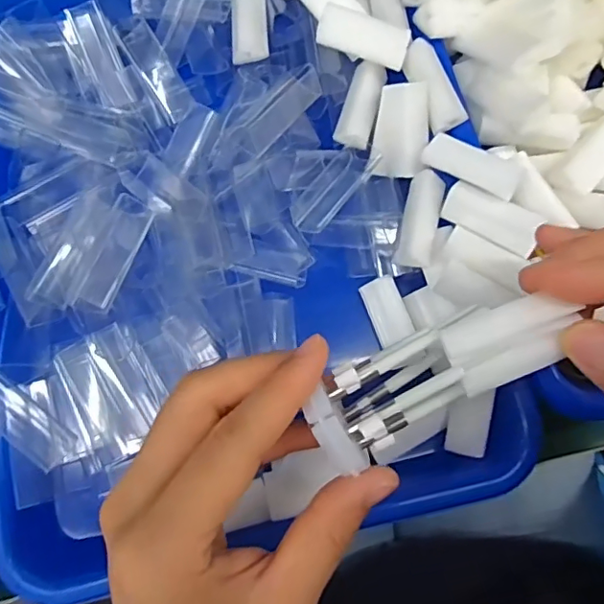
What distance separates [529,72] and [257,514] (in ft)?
0.772

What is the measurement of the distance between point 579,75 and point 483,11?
59 millimetres

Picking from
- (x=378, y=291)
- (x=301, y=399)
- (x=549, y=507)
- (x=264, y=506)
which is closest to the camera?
(x=301, y=399)

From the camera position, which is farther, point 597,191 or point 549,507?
point 549,507

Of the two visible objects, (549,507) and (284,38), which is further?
(549,507)

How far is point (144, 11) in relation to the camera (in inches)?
11.33

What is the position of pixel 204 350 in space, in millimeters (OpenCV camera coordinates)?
(-49, 24, 273)

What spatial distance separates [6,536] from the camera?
0.235 meters

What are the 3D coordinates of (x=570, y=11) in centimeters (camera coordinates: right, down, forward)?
(12.6, -13.6, 24.5)

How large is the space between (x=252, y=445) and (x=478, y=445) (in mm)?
132

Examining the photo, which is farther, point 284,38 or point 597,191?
point 284,38

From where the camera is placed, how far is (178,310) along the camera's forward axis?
0.872 ft

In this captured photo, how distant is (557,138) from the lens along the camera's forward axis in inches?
10.16

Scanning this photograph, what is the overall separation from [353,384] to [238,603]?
74mm

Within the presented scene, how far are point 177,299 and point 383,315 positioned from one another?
0.103m

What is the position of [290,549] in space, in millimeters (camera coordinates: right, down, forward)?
(-4, 79, 179)

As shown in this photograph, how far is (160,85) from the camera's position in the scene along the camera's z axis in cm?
28.1

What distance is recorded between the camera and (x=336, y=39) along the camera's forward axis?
0.259 meters

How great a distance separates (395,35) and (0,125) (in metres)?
0.208

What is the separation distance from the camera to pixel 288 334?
0.278 meters

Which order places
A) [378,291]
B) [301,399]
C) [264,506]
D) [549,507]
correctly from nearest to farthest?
[301,399] → [264,506] → [378,291] → [549,507]

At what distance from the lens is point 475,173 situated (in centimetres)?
25.2

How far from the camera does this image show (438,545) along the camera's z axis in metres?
0.410
